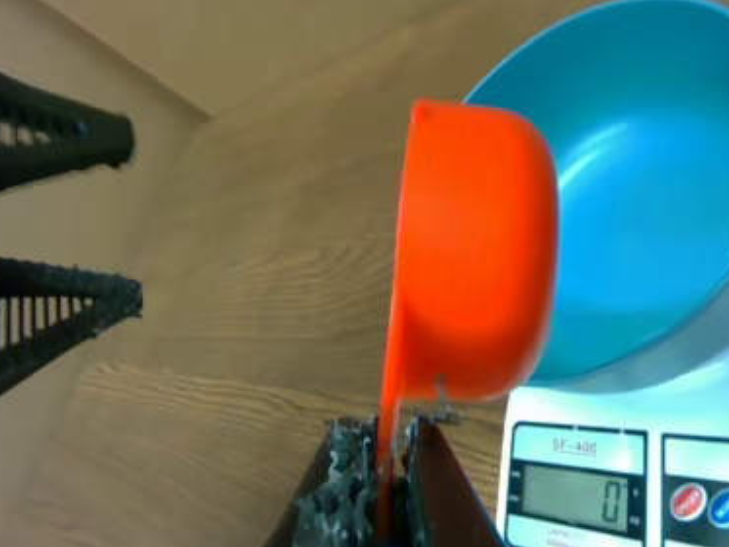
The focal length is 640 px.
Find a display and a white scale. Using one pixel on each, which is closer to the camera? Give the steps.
Display: at (575, 497), depth: about 27.3 cm
White scale: at (714, 471), depth: about 23.7 cm
Depths: 23.7 < 27.3
Closer to the camera: white scale
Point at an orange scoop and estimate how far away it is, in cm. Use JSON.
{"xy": [475, 243], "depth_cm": 9.1}
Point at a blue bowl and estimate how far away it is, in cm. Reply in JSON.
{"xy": [649, 84], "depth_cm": 28.7}
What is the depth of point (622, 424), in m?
0.269
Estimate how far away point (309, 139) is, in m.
0.671
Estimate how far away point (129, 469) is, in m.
0.609
